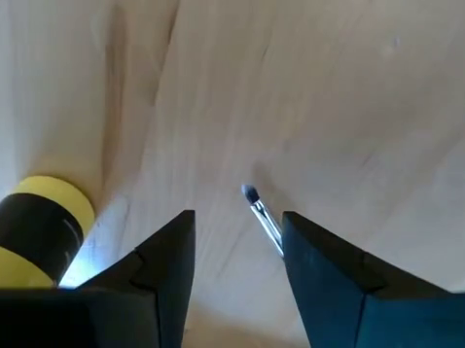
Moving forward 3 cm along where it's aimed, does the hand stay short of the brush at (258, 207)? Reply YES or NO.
NO
